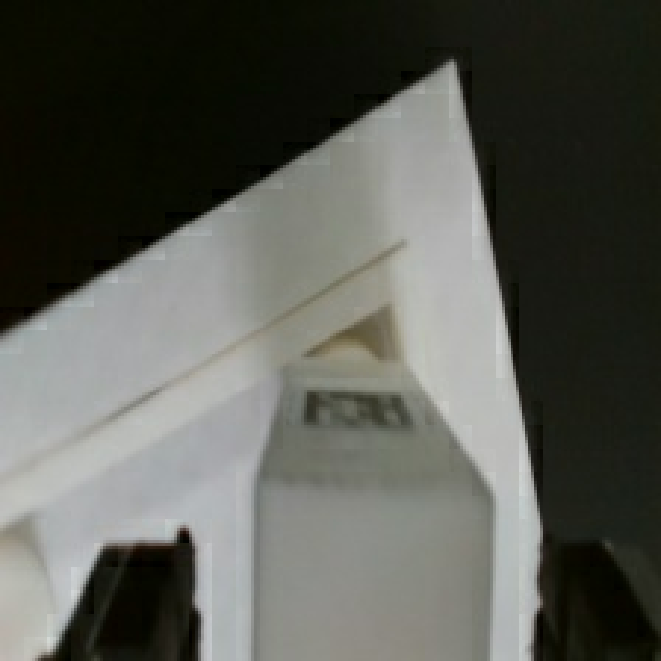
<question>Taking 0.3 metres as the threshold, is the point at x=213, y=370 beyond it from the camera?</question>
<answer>Nope</answer>
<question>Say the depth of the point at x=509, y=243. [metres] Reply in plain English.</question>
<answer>About 0.146 metres from the camera.</answer>
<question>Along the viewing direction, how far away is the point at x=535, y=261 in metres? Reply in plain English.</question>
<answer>About 0.147 metres from the camera.</answer>
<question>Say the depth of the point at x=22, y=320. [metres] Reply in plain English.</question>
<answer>0.143 metres, roughly.</answer>
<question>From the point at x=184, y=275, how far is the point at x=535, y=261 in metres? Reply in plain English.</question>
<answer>approx 0.105 metres</answer>
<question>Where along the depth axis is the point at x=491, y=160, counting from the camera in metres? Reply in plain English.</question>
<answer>About 0.145 metres from the camera.</answer>
